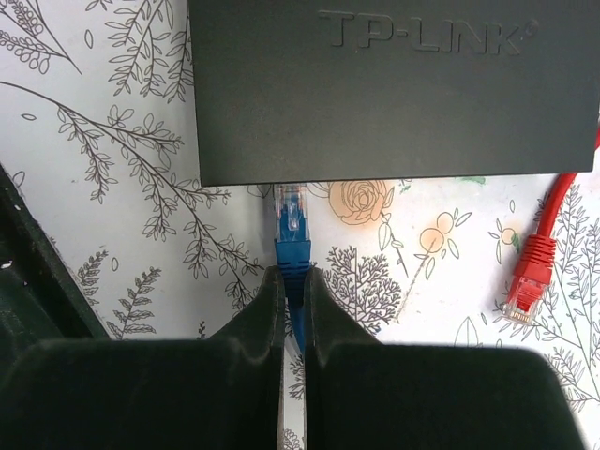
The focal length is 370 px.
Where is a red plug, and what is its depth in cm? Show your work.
Position in the image: (532, 272)
Opposite edges: (516, 322), (545, 236)
Apparent span = √((545 - 516)² + (322 - 236)²) = 91 px
Physical span ≈ 4.2 cm
Distance from the camera = focal length × physical span / apparent span = 370 × 4.2 / 91 = 17.1 cm
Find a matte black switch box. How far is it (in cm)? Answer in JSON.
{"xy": [317, 89], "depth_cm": 12.1}
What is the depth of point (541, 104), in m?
0.14
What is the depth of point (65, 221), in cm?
13.2
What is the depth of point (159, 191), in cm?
13.8
